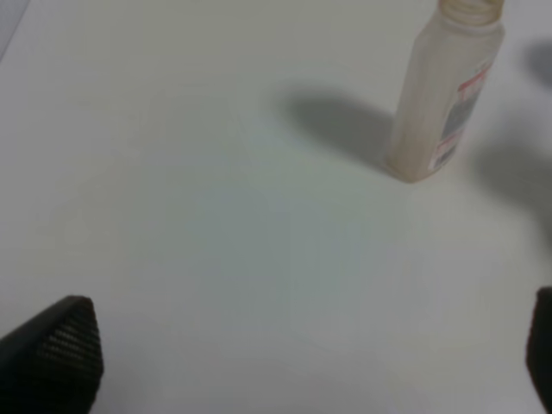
**Question:** depth check: the surface at column 419, row 28 vs the surface at column 185, row 190, which is farther
Reply in plain English.
**Answer:** The farther one is the surface at column 419, row 28.

**Question:** For this image, determine the depth of the surface at column 492, row 385. Reply in plain English.
**Answer:** 31.2 cm from the camera.

**Question:** Determine the distance from the surface at column 235, row 215 to the surface at column 185, row 190. Reply in plain English.
**Answer:** Somewhere around 4.6 cm.

**Question:** From the camera, how far is the surface at column 235, row 215? Reply in plain English.
**Answer:** It's roughly 39.2 cm from the lens.

**Question:** Is the surface at column 286, row 321 nearer to the camera than the surface at column 92, row 156, or the other way round? Reply in plain English.
**Answer:** The nearer one is the surface at column 286, row 321.

